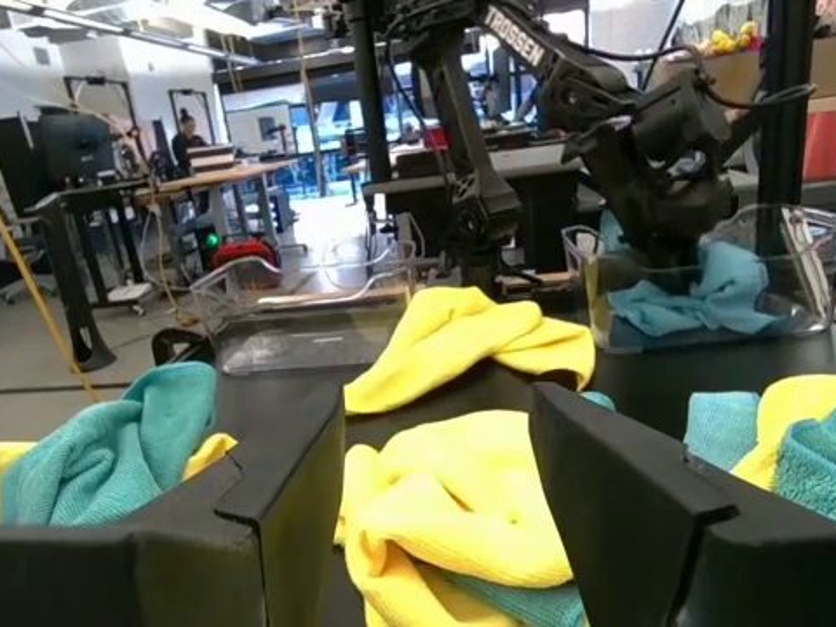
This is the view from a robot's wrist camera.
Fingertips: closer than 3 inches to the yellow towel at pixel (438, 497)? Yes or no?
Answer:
no
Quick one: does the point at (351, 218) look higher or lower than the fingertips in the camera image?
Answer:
higher
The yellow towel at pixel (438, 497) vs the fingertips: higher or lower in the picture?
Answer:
lower
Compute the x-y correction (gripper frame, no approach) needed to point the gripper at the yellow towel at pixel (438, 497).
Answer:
right: 0.5 inches and down: 5.1 inches
